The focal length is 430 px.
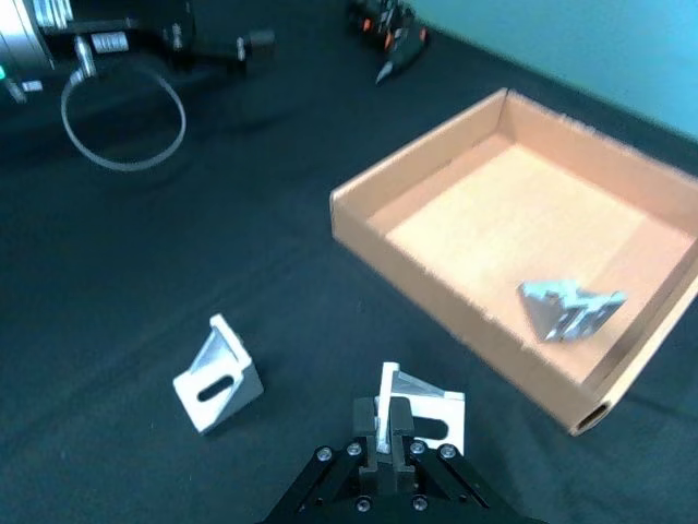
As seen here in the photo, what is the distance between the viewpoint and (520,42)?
758 millimetres

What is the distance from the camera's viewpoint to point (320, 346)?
0.26 meters

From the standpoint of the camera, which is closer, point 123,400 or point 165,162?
point 123,400

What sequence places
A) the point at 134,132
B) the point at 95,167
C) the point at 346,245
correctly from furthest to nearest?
the point at 134,132 > the point at 95,167 > the point at 346,245

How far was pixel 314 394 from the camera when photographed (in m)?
0.24

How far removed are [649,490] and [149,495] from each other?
250 millimetres

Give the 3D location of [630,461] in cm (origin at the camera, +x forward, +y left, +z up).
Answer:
(22.2, -14.8, -10.3)

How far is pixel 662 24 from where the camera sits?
1.936ft

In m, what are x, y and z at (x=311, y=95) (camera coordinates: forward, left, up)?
(0.441, 0.038, 0.172)

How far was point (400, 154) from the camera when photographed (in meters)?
0.32

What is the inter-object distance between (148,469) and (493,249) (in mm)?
254

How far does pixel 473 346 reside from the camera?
0.26 metres

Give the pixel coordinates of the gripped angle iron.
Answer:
(435, 413)

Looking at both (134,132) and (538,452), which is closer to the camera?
(538,452)

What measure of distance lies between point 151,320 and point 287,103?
261 millimetres

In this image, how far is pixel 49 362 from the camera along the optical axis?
0.840 feet

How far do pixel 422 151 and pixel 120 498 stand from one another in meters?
0.29

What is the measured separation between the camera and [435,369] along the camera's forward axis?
0.25 m
